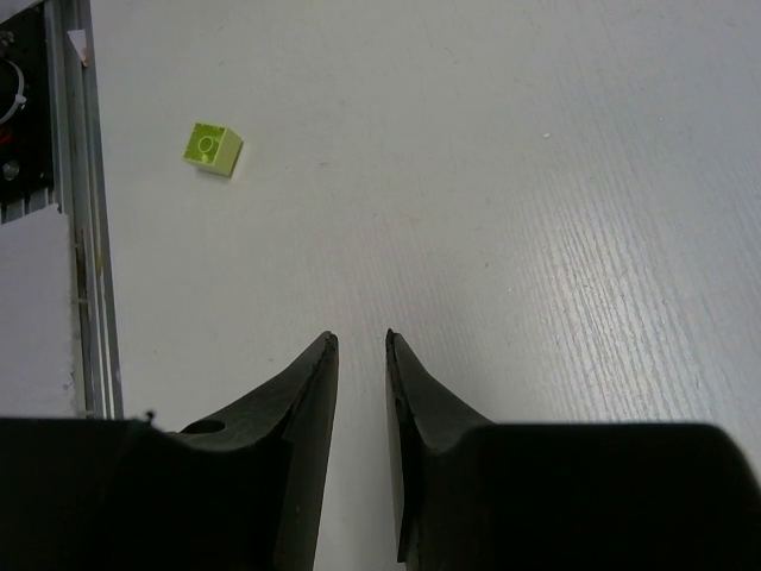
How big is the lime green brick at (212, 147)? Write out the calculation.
Actual size: about 3.8 cm
Endpoints: (190, 140), (237, 156)
Size in the image = sqrt((237 - 190)^2 + (156 - 140)^2) = 50 px
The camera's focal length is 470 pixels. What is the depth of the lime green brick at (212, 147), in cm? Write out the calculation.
Distance from the camera = focal length * actual size / size in the image = 470 * 3.8 / 50 = 35.7 cm
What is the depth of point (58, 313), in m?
0.390
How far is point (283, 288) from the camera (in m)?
0.330
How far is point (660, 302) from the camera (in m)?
0.255
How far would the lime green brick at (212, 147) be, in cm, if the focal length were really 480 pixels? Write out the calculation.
Distance from the camera = focal length * actual size / size in the image = 480 * 3.8 / 50 = 36.5 cm
